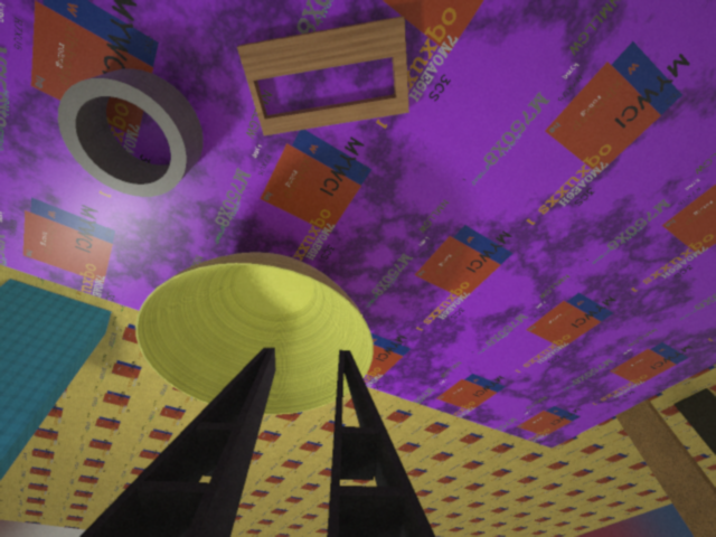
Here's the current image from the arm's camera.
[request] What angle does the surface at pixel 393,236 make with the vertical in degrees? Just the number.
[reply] 90
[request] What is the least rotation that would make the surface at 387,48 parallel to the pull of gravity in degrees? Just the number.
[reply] 90
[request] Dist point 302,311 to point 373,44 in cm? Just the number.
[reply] 33.5
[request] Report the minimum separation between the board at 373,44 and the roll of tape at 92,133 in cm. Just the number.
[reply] 6.1
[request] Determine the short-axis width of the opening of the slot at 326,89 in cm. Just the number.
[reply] 3.3
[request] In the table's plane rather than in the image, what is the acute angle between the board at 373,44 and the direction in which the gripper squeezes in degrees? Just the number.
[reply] 11
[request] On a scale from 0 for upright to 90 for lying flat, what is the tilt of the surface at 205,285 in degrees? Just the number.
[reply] 38
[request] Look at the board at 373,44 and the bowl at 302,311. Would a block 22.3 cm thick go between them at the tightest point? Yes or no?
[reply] No.
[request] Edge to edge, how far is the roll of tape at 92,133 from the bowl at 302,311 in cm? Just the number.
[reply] 7.3
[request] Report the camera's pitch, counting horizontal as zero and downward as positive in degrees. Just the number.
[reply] 52
